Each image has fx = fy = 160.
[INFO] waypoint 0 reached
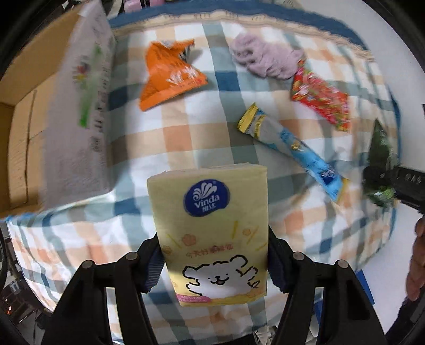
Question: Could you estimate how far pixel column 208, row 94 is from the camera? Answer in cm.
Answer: 18.0 centimetres or so.

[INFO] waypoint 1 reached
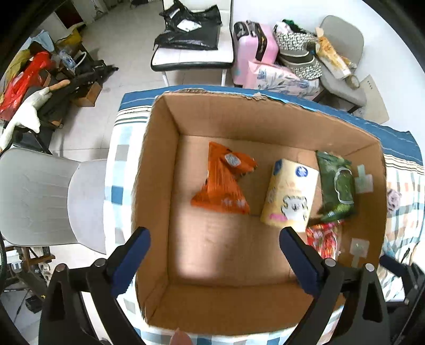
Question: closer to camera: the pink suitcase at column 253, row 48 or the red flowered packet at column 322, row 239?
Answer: Pretty sure it's the red flowered packet.

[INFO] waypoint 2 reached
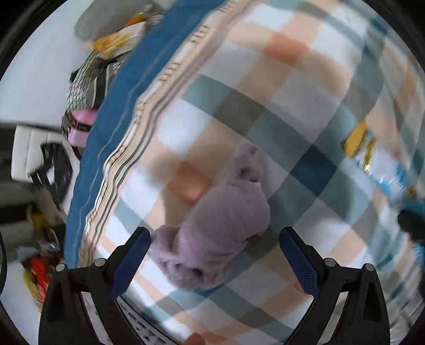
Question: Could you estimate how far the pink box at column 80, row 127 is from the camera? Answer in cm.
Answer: Roughly 60.3 centimetres from the viewpoint.

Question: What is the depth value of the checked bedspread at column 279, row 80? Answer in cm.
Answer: Roughly 9.7 centimetres from the viewpoint.

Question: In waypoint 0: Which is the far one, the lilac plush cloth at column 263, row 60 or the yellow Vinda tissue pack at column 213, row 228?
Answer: The lilac plush cloth lies farther out.

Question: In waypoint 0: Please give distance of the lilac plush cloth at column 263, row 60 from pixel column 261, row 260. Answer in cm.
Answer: About 25.2 centimetres apart.

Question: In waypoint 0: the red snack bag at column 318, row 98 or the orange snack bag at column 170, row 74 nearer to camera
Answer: That's the orange snack bag.

